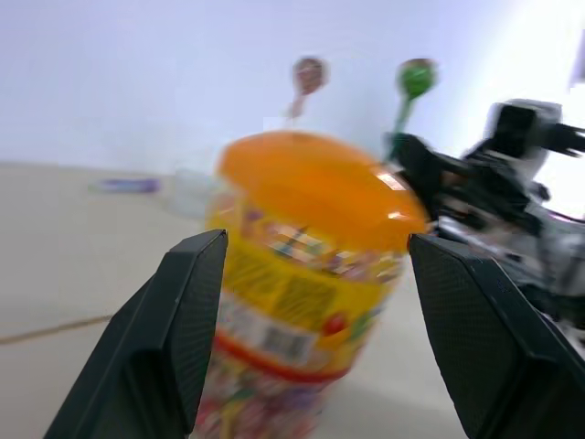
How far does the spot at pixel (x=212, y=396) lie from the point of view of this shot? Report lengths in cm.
23.2 cm

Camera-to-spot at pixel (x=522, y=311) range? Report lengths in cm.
6.2 cm

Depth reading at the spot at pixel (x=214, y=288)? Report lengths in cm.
8.9 cm

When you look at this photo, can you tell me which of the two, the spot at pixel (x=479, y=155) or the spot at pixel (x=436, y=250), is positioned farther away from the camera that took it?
The spot at pixel (x=479, y=155)

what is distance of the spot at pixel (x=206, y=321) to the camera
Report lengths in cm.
7.9 cm

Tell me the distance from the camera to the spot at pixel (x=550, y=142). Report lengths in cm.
26.8 cm

